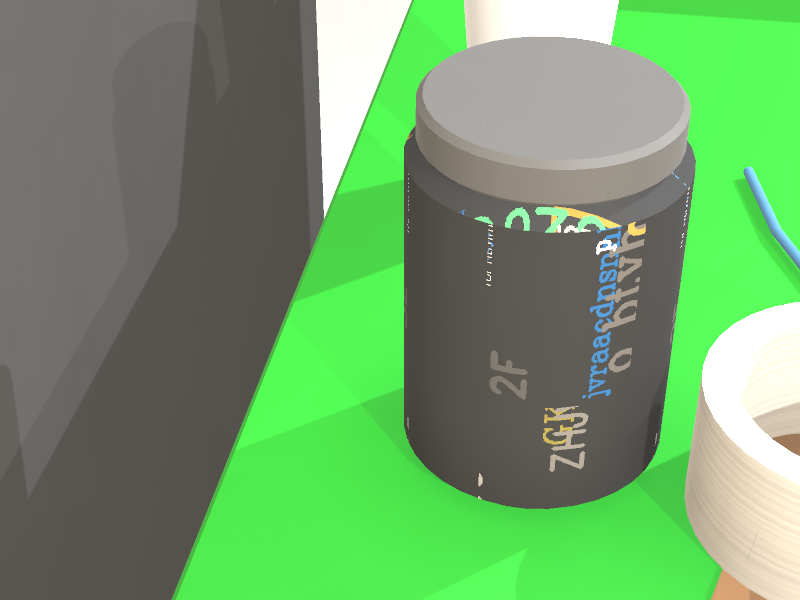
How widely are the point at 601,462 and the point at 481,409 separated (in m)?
0.043

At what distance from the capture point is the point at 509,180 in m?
0.404

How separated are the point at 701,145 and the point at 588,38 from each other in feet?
0.380

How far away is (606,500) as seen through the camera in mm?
479

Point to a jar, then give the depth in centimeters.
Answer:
[542, 267], 41.4 centimeters

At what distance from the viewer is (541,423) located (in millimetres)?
447

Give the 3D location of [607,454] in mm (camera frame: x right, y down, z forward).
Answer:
(65, 48, 461)

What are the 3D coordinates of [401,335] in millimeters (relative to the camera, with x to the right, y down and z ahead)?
(1, 13, 551)

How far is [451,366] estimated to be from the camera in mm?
448

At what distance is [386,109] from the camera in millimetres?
693

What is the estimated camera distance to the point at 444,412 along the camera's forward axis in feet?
1.513

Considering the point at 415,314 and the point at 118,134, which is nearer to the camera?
the point at 415,314

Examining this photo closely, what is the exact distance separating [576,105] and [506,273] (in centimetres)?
5.3

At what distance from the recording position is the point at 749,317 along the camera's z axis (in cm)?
47.7

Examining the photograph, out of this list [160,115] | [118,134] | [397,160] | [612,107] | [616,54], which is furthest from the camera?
[160,115]

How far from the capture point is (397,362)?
1.765ft

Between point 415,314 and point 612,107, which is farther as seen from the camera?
point 415,314
